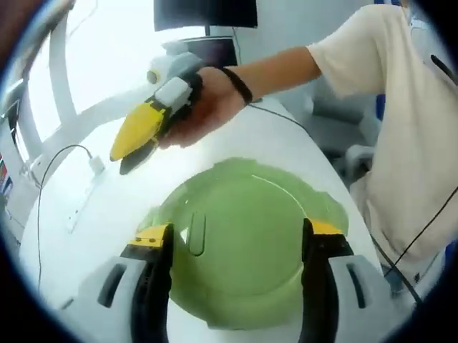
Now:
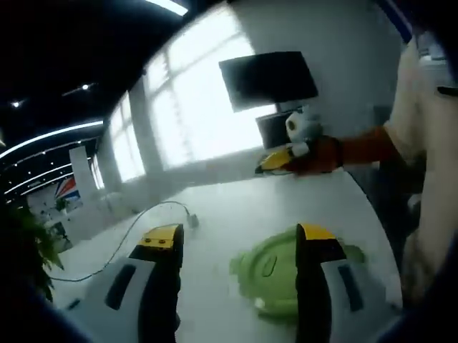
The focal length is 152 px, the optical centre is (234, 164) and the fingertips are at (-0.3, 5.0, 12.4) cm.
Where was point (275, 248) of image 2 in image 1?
[198, 200]
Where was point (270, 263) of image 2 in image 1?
[195, 229]
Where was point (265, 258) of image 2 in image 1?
[187, 218]
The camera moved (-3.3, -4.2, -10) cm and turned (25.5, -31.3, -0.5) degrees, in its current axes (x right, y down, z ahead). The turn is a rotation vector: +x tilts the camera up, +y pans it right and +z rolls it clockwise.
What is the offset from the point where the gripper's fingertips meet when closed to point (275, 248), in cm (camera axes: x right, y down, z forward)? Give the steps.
Match in image 1: (198, 200)
Lens distortion: too large to triangulate
Depth by eye: about 22.4 cm
Right of the camera: about 7.1 cm
Down from the camera: about 14.3 cm
From the fingertips = (right, down, depth) - fingertips = (7.1, 14.3, 22.4) - (-0.3, 5.0, 12.4) = (7.4, 9.3, 10.0) cm
Would closing now pinch that exact spot? no
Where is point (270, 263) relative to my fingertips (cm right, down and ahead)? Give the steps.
Match in image 1: (195, 229)
Lens distortion: too large to triangulate
Depth by eye: about 19.6 cm
Right of the camera: about 5.6 cm
Down from the camera: about 15.5 cm
From the fingertips = (right, down, depth) - fingertips = (5.6, 15.5, 19.6) - (-0.3, 5.0, 12.4) = (5.9, 10.5, 7.2) cm
Would closing now pinch that exact spot? no
